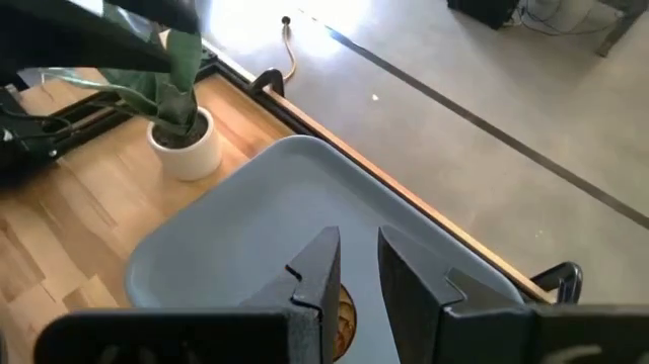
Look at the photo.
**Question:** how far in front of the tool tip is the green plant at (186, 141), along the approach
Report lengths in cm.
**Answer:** 37.4cm.

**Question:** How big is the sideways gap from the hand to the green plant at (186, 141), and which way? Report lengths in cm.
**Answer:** Left: 22.3cm.

